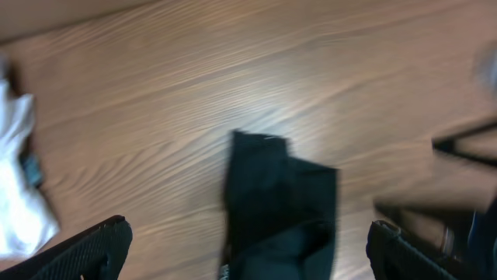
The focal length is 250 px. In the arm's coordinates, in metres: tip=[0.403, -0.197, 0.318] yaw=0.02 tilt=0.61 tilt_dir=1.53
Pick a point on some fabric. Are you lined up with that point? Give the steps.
Fabric: at (28, 222)
Where the gripper would land if lowered vertically: (239, 191)
Offset right in the picture ~ -0.311 m
Offset up in the picture ~ -0.047 m
Picture right, in the arm's axes = (cos(yaw), sin(yaw)) = (cos(0.02), sin(0.02)) = (1.000, 0.020)
Picture up, in the arm's axes = (-sin(yaw), cos(yaw)) = (-0.020, 1.000)
Move = offset right * picture right + offset up * picture up = -0.311 * (1.000, 0.020) + (-0.047) * (-0.020, 1.000) = (-0.310, -0.053) m
Goal = tip + move = (0.403, -0.197) + (-0.310, -0.053) = (0.093, -0.250) m
Length of the move = sqrt((-0.310)**2 + (-0.053)**2) = 0.314 m
Lined up (within 0.02 m)? 0.314 >= 0.02, so no
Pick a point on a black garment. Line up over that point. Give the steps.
Black garment: at (280, 191)
Where the gripper would land if lowered vertically: (239, 191)
Offset right in the picture ~ 0.065 m
Offset up in the picture ~ 0.000 m
Picture right, in the arm's axes = (cos(yaw), sin(yaw)) = (cos(0.02), sin(0.02)) = (1.000, 0.020)
Picture up, in the arm's axes = (-sin(yaw), cos(yaw)) = (-0.020, 1.000)
Move = offset right * picture right + offset up * picture up = 0.065 * (1.000, 0.020) + 0.000 * (-0.020, 1.000) = (0.065, 0.001) m
Goal = tip + move = (0.403, -0.197) + (0.065, 0.001) = (0.468, -0.196) m
Length of the move = sqrt(0.065**2 + 0.001**2) = 0.065 m
Lined up to begin with (within 0.02 m)? 0.065 >= 0.02, so no
